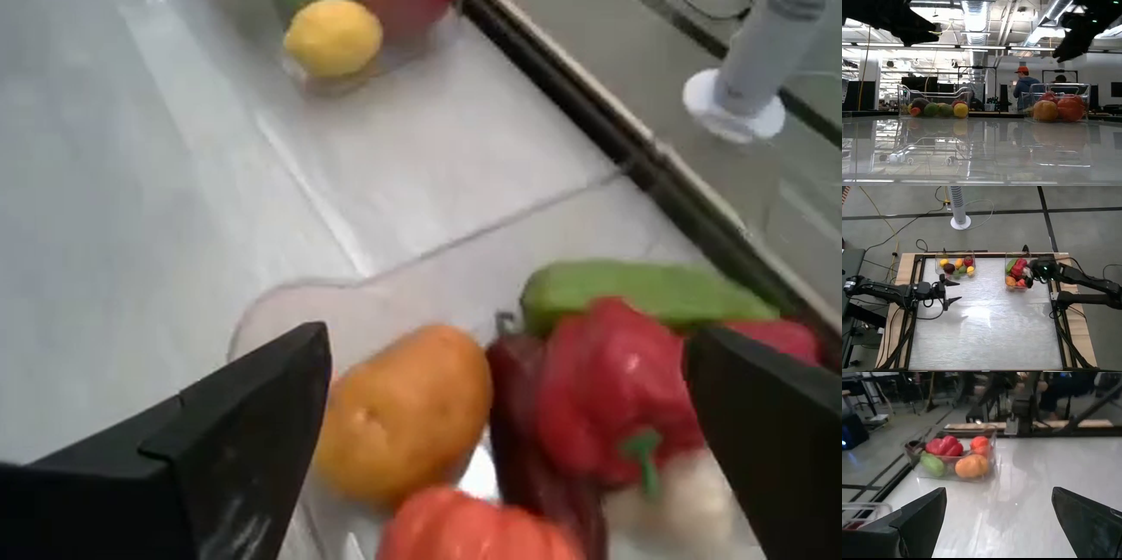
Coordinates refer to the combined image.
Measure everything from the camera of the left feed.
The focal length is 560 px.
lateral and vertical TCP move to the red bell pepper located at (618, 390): right: 0.054 m, down: 0.071 m
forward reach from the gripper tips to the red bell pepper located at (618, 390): 0.091 m
